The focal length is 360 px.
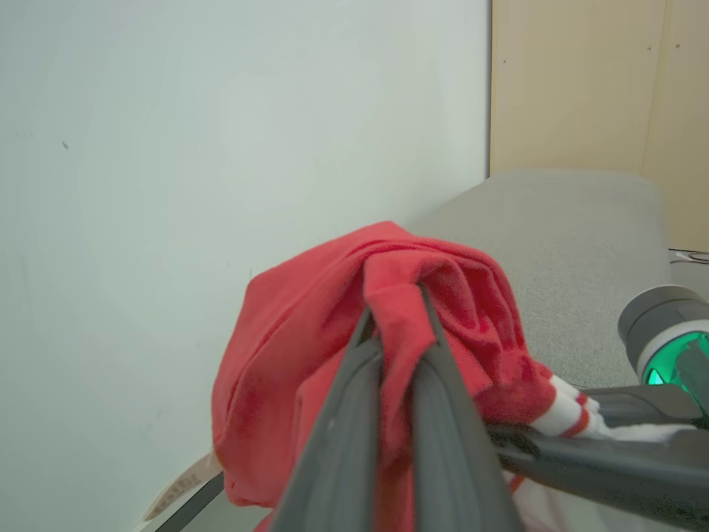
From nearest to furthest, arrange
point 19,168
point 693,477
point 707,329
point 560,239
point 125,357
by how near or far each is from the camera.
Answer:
point 693,477 → point 707,329 → point 19,168 → point 125,357 → point 560,239

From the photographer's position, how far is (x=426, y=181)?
1096 millimetres

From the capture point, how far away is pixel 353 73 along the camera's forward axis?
2.558 ft

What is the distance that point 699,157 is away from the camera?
3.026 ft

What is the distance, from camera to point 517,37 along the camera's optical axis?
41.49 inches

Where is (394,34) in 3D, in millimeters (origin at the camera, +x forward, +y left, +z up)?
(869, -95, 552)

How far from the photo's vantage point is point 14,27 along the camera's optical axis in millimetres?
375

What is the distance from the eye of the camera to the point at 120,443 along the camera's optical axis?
0.49m

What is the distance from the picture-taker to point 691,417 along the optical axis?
11.7 centimetres

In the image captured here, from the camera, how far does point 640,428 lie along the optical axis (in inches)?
4.64

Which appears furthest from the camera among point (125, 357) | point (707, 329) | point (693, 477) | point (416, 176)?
point (416, 176)

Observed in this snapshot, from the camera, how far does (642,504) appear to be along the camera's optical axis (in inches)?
4.18

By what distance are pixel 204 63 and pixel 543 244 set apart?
0.61 meters

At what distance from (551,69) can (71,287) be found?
4.124ft

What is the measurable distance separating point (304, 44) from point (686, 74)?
3.325 ft

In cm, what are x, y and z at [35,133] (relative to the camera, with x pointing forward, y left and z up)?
(40.0, 33.3, 13.9)

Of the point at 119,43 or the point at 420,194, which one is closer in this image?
the point at 119,43

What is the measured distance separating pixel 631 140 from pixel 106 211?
1.28 m

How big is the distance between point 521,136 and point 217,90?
969 mm

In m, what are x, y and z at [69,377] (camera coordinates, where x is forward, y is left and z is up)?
(0.442, 0.337, -0.133)

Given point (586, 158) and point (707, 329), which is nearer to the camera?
point (707, 329)

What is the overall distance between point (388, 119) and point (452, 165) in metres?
0.38
